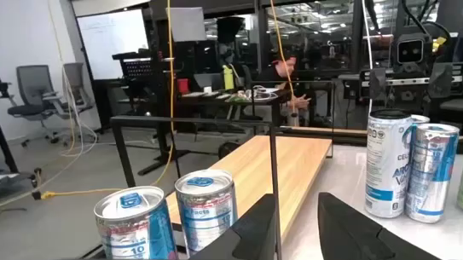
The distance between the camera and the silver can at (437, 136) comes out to 14.0 in.
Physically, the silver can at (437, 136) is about 5.6 in in length.
